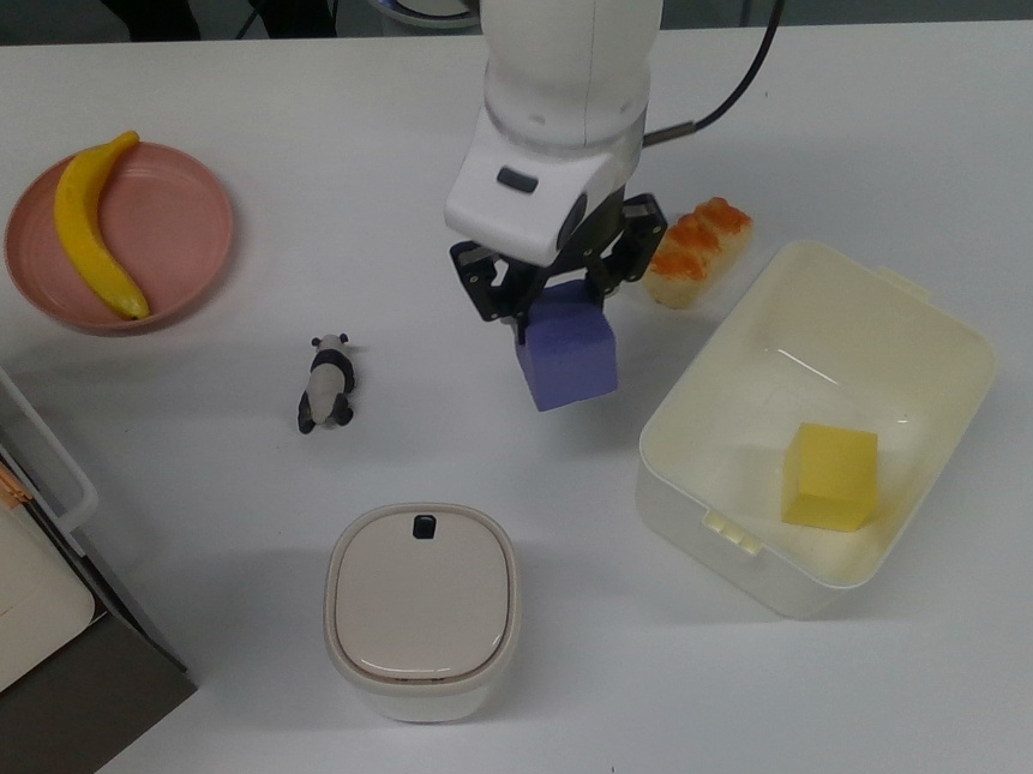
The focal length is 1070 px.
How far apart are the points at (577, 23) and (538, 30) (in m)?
0.019
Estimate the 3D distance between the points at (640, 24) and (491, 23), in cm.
7.0
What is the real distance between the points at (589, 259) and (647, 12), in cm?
20.5
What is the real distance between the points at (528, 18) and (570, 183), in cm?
9.2
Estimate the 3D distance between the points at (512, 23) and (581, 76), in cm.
4.0
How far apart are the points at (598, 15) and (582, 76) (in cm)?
3.4
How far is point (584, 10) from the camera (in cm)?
46.9
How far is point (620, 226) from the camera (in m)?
0.670
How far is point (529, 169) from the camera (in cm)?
55.0
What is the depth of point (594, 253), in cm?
67.3
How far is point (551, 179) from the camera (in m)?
0.548
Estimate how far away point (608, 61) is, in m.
0.499
